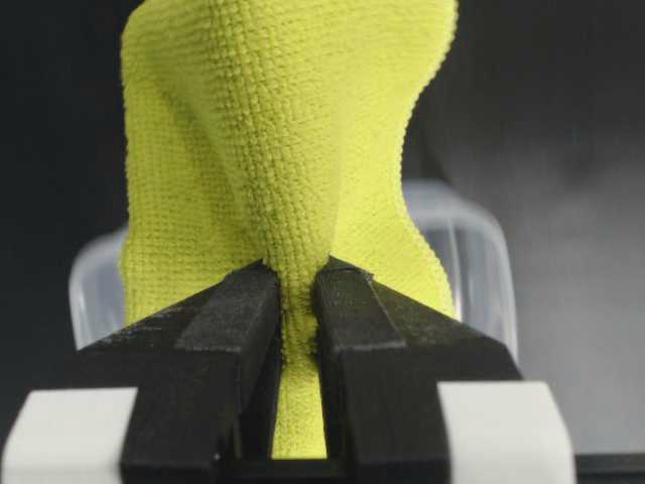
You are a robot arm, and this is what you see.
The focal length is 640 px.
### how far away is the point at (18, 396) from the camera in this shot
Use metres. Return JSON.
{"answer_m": 0.381}

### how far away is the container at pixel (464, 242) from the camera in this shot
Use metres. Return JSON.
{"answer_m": 0.353}

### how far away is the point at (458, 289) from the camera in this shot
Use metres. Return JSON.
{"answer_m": 0.362}

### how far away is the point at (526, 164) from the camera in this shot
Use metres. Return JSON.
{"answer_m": 0.343}

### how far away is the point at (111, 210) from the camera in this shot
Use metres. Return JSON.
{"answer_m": 0.343}

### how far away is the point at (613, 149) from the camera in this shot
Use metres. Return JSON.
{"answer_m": 0.340}

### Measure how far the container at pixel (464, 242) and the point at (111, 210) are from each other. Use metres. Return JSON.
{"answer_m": 0.192}

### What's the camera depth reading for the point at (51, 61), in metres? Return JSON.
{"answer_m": 0.322}

